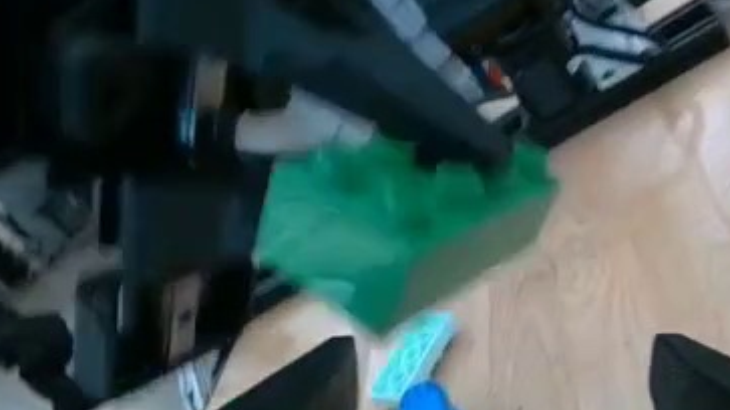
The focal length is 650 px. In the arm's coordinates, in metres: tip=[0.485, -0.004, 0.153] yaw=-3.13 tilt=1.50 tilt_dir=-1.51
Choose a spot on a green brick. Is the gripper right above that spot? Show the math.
Green brick: at (385, 232)
Spot straight below the gripper: below the picture
Gap right in the picture ≈ -0.007 m
Gap up in the picture ≈ 0.011 m
Picture right, in the arm's axes = (cos(yaw), sin(yaw)) = (cos(-3.13), sin(-3.13)) = (-1.000, -0.012)
Picture up, in the arm's axes = (-sin(yaw), cos(yaw)) = (0.012, -1.000)
Move = gap right * picture right + gap up * picture up = -0.007 * (-1.000, -0.012) + 0.011 * (0.012, -1.000) = (0.007, -0.011) m
Goal = tip + move = (0.485, -0.004) + (0.007, -0.011) = (0.492, -0.015) m
Distance to move = sqrt(0.007^2 + (-0.011)^2) = 0.013 m
Lined up (within 0.02 m)? 0.013 < 0.02, so yes
